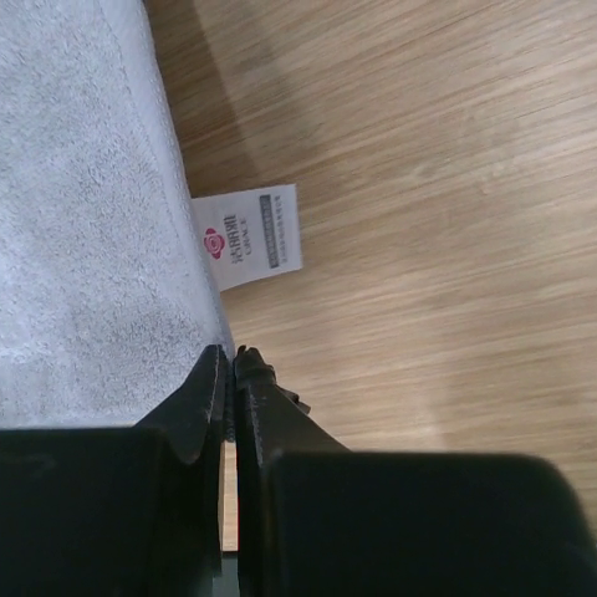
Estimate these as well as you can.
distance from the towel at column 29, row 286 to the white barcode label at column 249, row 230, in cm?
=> 10.3 cm
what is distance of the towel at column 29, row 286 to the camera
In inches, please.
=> 8.2 in
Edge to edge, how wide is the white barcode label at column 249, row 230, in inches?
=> 1.4 in
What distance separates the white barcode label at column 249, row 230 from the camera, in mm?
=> 173 mm
